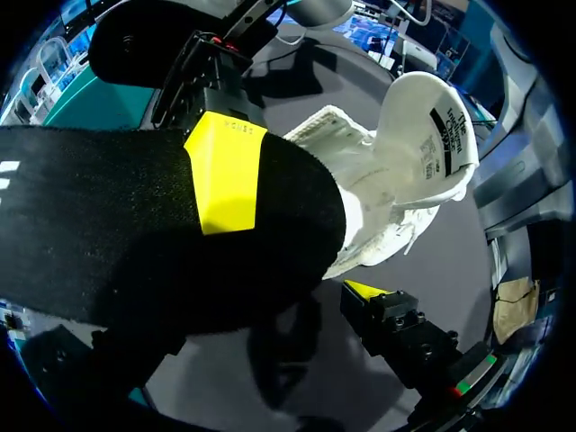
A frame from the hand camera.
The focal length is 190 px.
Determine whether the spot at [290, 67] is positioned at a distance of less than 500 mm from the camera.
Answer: yep
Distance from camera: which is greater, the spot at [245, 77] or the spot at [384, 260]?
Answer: the spot at [245, 77]
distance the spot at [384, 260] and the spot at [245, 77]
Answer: 383 mm
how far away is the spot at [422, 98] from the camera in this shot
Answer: 61 mm
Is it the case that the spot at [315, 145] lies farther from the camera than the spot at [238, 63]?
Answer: yep
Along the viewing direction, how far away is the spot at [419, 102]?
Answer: 64 mm
